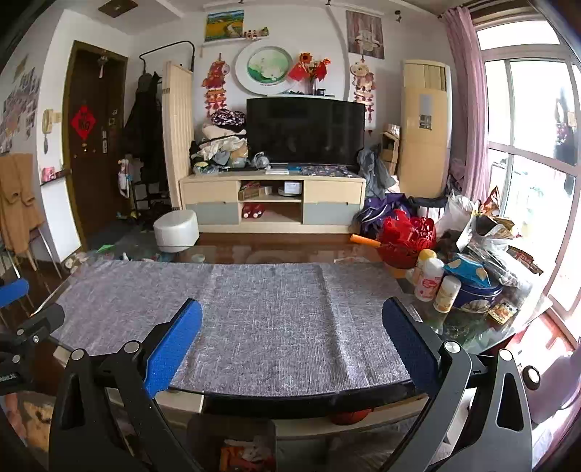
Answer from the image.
Of the pair the surface at (377, 155) and the surface at (356, 403), the one farther out is the surface at (377, 155).
The surface at (138, 165) sits 186.2 cm from the camera.
The segment joining the surface at (362, 398) and the surface at (377, 155) has a length of 194.5 cm.
Of the surface at (370, 355) and the surface at (190, 113), the one in front from the camera's view is the surface at (370, 355).
Of the surface at (162, 353) and the surface at (362, 398), the shallower in depth is the surface at (162, 353).
